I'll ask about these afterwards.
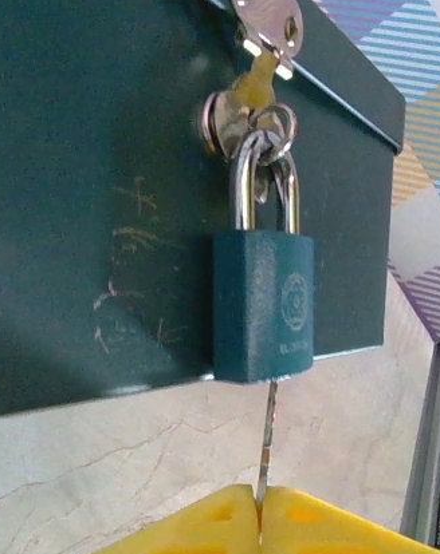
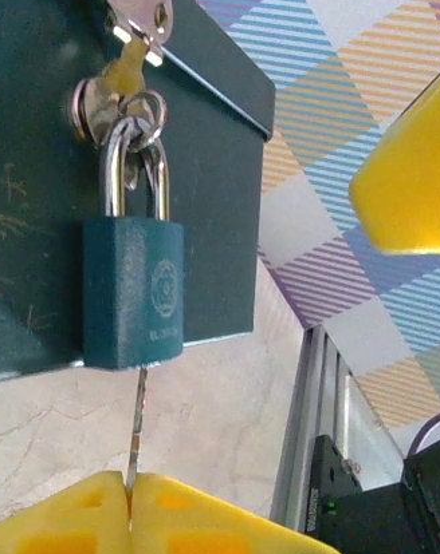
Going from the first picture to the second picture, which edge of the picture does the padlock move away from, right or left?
Right.

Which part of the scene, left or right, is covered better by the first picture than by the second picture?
Left.

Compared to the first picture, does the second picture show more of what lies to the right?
Yes.

